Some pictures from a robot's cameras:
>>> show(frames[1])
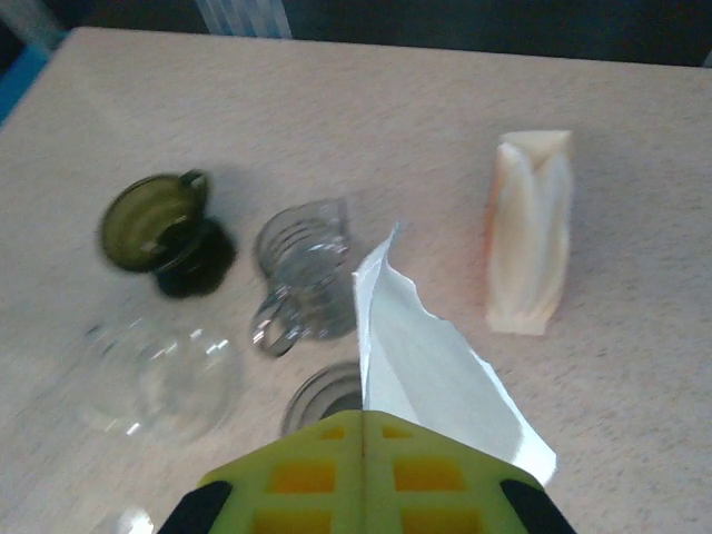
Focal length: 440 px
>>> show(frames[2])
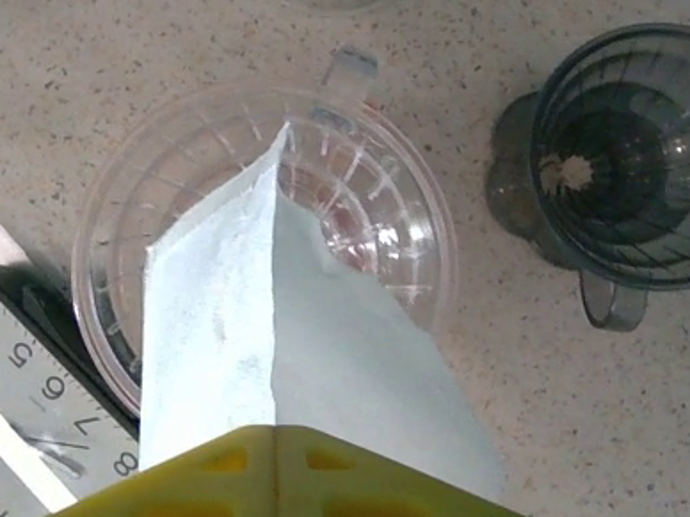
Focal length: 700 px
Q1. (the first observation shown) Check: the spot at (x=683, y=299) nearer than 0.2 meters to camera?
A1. Nope.

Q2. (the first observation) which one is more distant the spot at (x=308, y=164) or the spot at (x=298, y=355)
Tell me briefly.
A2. The spot at (x=308, y=164), by depth.

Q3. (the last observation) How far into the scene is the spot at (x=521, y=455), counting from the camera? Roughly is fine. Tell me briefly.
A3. Approximately 0.37 meters.

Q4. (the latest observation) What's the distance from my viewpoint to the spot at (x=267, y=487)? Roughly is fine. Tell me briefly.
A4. Somewhere near 0.07 meters.

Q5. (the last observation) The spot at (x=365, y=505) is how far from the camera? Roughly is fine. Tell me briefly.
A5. Estimated at 0.07 meters.

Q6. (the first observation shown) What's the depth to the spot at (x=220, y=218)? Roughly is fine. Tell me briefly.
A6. 0.49 meters from the camera.

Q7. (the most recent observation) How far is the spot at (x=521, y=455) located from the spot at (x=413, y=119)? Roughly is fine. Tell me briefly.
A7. roughly 0.18 meters

